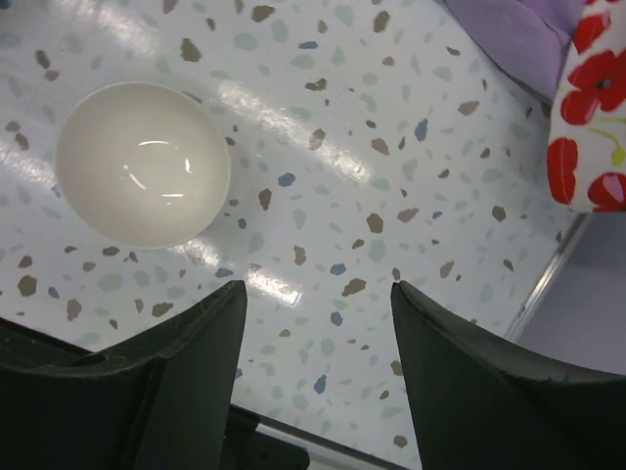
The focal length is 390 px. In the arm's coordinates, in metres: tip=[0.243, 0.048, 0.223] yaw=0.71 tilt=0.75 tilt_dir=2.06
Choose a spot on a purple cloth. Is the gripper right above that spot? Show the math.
Purple cloth: at (524, 34)
Spot straight below the gripper: (274, 225)
Gap right in the image ~ 0.210 m
Gap up in the image ~ 0.163 m
Image right, in the arm's axes = (cos(yaw), sin(yaw)) = (cos(0.71), sin(0.71)) = (0.758, 0.652)
Image up, in the arm's axes = (-sin(yaw), cos(yaw)) = (-0.652, 0.758)
Move = gap right * image right + gap up * image up = 0.210 * (0.758, 0.652) + 0.163 * (-0.652, 0.758) = (0.053, 0.260) m
Target = tip + move = (0.243, 0.048) + (0.053, 0.260) = (0.296, 0.308) m
Length of the move = sqrt(0.053**2 + 0.260**2) = 0.265 m
Lined up (within 0.02 m)? 0.265 >= 0.02, so no
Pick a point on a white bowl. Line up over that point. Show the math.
White bowl: at (142, 162)
Spot straight below the gripper: (274, 225)
Gap right in the image ~ -0.111 m
Gap up in the image ~ 0.058 m
Image right, in the arm's axes = (cos(yaw), sin(yaw)) = (cos(0.71), sin(0.71)) = (0.758, 0.652)
Image up, in the arm's axes = (-sin(yaw), cos(yaw)) = (-0.652, 0.758)
Move = gap right * image right + gap up * image up = -0.111 * (0.758, 0.652) + 0.058 * (-0.652, 0.758) = (-0.122, -0.028) m
Target = tip + move = (0.243, 0.048) + (-0.122, -0.028) = (0.121, 0.020) m
Length of the move = sqrt((-0.122)**2 + (-0.028)**2) = 0.125 m
Lined up before the move (within 0.02 m)? 0.125 >= 0.02, so no
